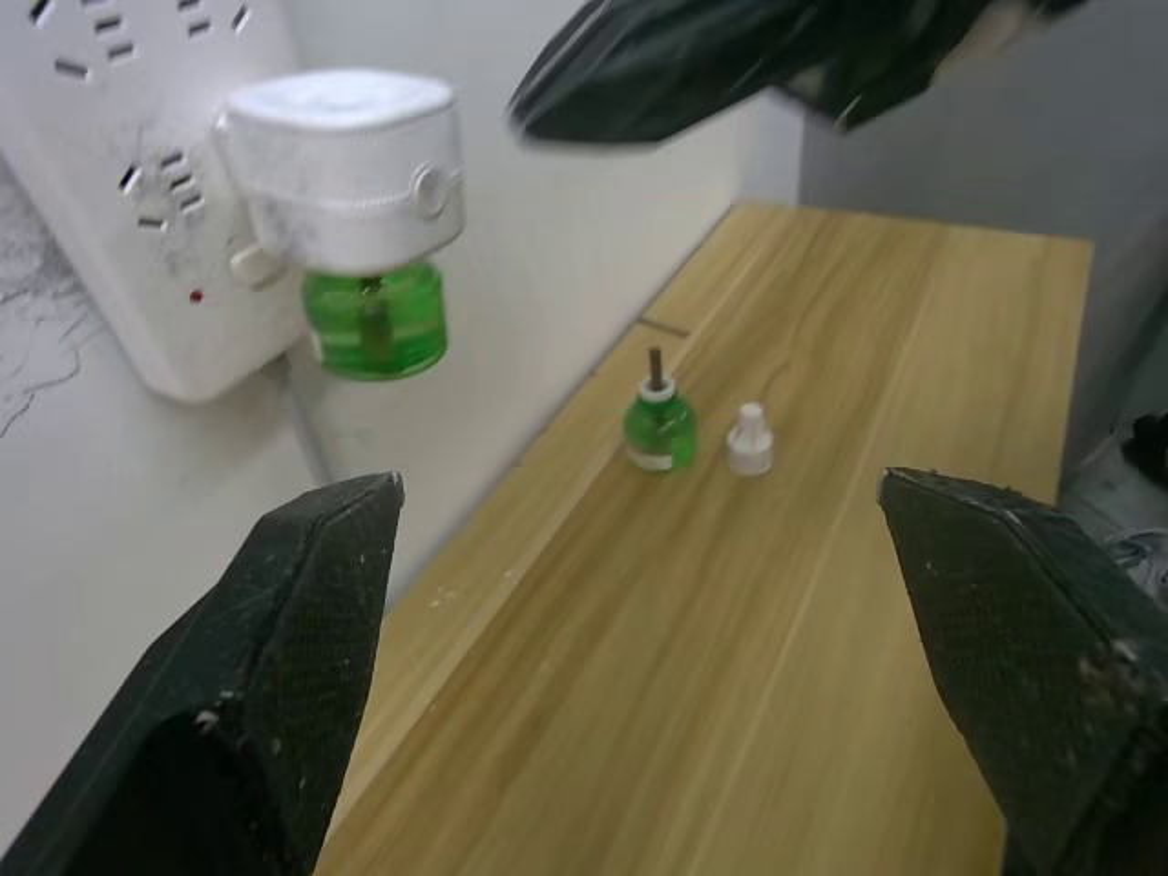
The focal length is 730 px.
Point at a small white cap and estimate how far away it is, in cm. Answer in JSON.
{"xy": [749, 438], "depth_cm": 41.5}
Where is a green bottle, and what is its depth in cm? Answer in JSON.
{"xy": [371, 322], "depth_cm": 20.8}
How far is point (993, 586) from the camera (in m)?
0.077
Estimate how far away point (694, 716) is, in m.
0.317
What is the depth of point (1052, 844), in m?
0.067
